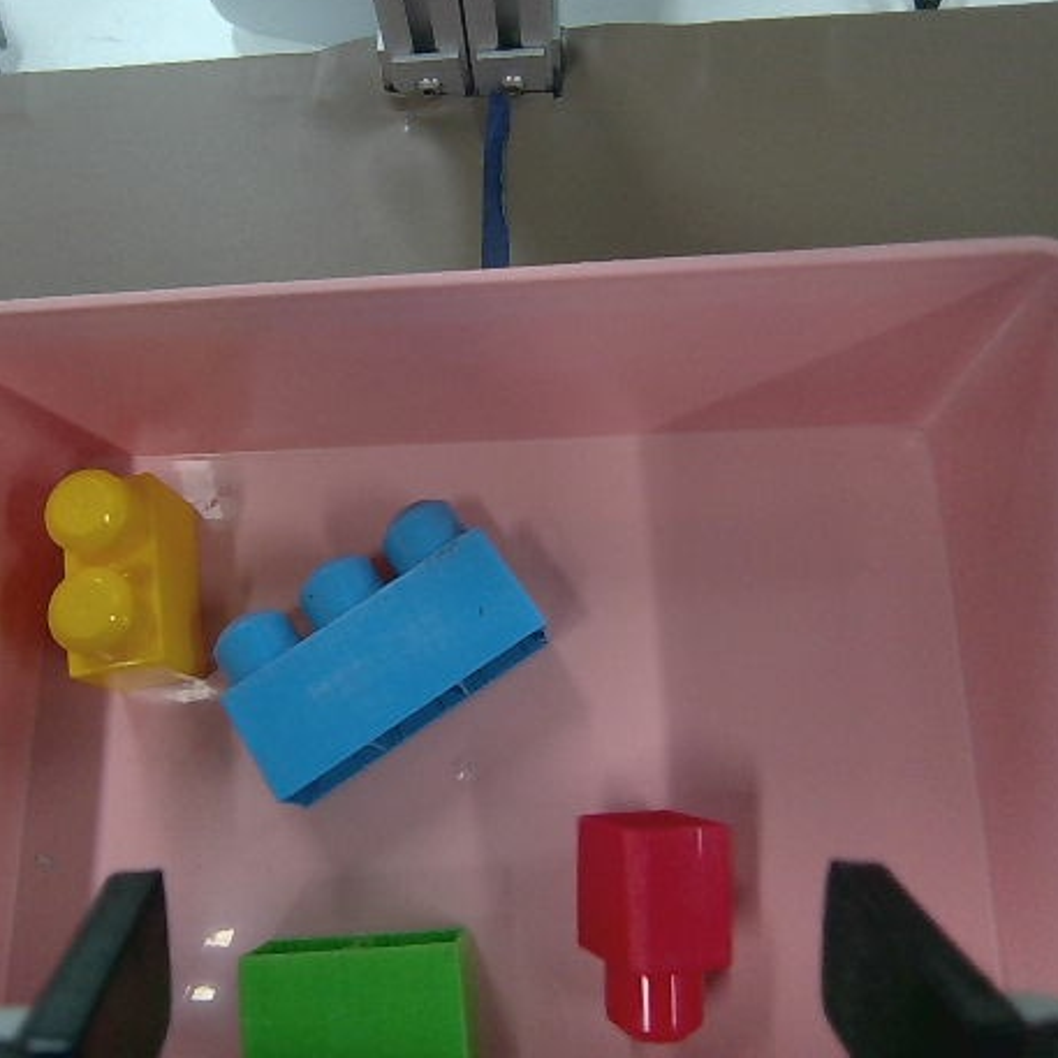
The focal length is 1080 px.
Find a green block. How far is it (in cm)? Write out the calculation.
Pixel: (366, 994)
Endpoints: (241, 993), (473, 993)
Span in pixels = 473 − 241 = 232 px
Actual span ≈ 6.6 cm
Depth = focal length × actual span / span in pixels = 1080 × 6.6 / 232 = 30.7 cm
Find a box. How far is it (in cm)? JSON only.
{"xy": [809, 501], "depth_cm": 35.2}
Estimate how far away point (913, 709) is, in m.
0.33
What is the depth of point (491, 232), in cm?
40.0
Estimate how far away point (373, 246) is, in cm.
40.6
